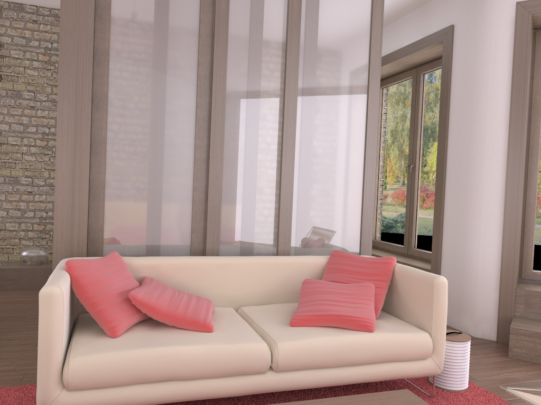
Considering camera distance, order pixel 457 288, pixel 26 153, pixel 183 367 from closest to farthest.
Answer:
pixel 183 367
pixel 457 288
pixel 26 153

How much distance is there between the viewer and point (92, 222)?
317 cm

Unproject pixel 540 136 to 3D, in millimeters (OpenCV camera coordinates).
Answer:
(2405, -585, 4169)

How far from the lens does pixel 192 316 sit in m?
2.55

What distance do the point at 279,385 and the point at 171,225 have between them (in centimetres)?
142

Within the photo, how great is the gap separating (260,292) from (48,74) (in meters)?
4.05

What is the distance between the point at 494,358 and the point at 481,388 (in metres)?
0.70

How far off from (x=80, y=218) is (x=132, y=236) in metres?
0.38

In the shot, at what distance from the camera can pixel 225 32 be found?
11.0 ft

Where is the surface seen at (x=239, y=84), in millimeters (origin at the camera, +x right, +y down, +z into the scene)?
(-226, -862, 3421)

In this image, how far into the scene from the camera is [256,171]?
11.5 feet

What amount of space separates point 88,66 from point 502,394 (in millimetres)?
3357

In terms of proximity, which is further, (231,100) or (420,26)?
(420,26)

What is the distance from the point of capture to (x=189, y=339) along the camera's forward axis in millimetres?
2393

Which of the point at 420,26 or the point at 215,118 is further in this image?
the point at 420,26

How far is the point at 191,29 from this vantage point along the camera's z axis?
334cm

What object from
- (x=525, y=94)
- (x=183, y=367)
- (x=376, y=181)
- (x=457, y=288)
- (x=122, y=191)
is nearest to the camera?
(x=183, y=367)

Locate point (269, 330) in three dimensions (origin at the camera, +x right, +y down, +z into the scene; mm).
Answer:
(-7, 720, 2622)

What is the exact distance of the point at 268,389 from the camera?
2.42m

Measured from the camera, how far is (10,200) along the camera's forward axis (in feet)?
17.9

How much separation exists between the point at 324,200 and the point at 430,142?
90.0 inches

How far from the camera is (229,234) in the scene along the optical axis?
345 centimetres

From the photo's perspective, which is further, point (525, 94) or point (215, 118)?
point (525, 94)
